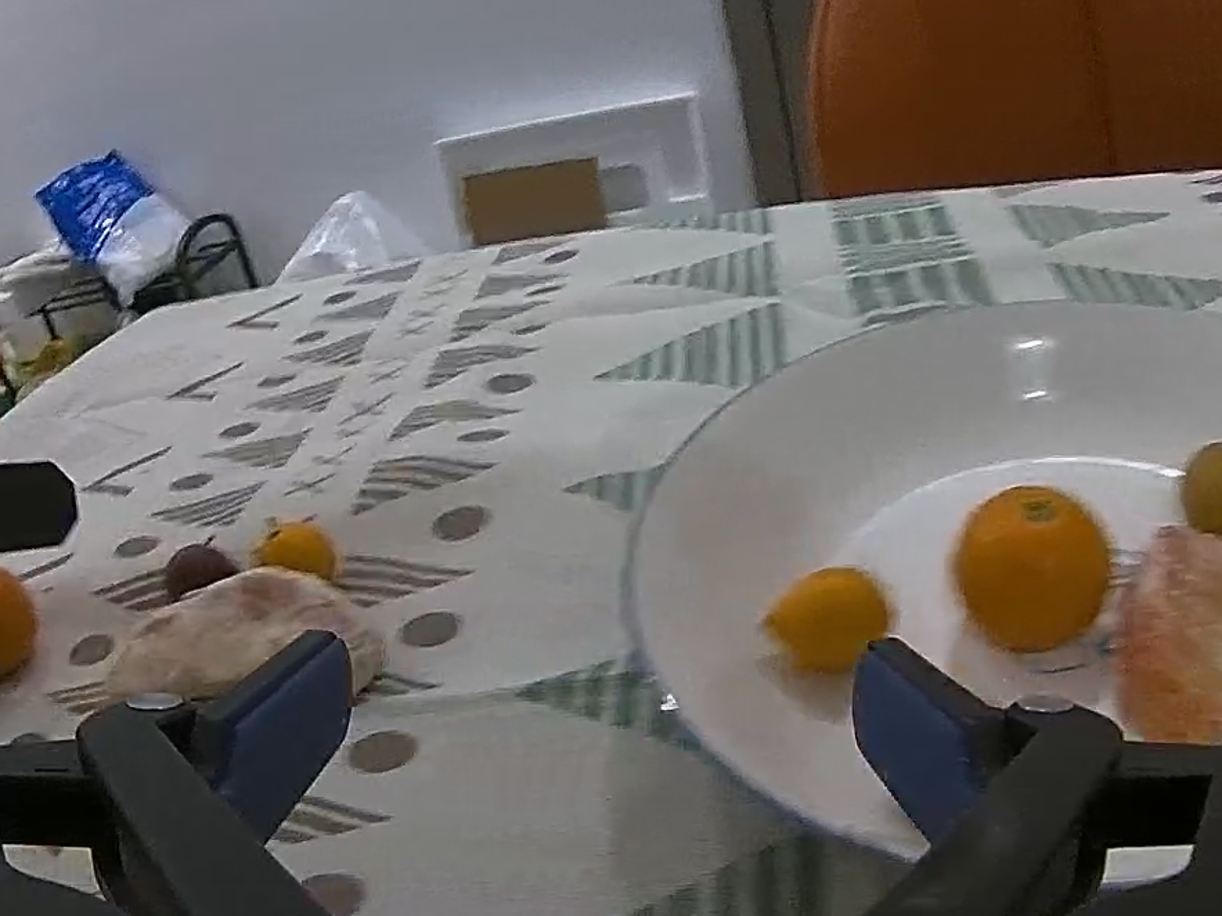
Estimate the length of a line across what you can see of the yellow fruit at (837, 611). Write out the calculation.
Physical size ≈ 2.7 cm
Edges: (785, 659), (875, 579)
Size in the image = √((875 - 785)² + (659 - 579)²) = 120 px
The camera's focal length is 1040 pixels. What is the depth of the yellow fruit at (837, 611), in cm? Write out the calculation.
Depth = focal length × physical size / size in the image = 1040 × 2.7 / 120 = 23.4 cm
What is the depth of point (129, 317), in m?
1.987
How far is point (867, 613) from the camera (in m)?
0.224
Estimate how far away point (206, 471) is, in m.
0.408
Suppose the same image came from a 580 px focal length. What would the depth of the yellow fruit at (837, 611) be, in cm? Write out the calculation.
Depth = focal length × physical size / size in the image = 580 × 2.7 / 120 = 13.1 cm
